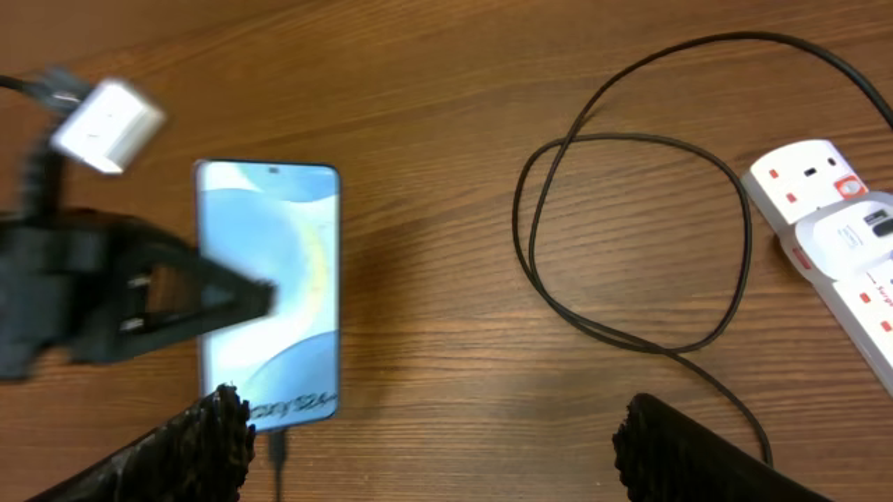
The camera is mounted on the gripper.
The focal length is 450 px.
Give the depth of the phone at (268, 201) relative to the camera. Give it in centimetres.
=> approximately 24.9 centimetres
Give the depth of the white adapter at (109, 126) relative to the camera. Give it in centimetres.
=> approximately 19.3 centimetres
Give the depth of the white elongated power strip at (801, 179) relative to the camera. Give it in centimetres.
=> approximately 34.5 centimetres
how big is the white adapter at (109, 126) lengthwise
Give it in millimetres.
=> approximately 37 millimetres
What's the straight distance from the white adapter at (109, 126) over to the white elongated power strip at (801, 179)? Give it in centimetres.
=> approximately 44.6 centimetres
